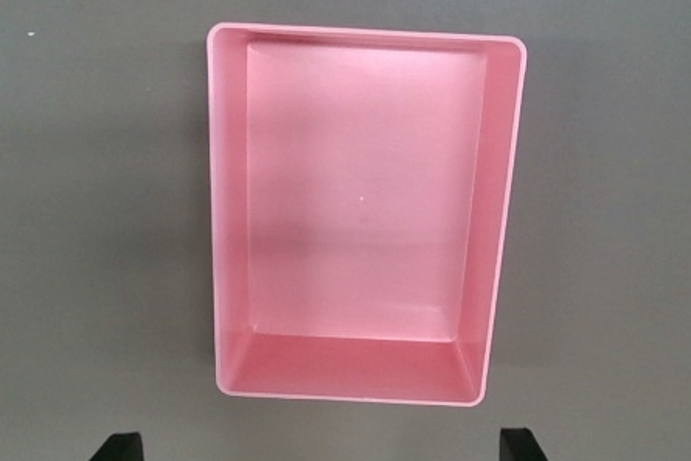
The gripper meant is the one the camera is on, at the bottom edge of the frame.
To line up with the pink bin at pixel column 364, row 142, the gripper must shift right.
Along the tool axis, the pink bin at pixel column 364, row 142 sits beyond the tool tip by 422 millimetres.
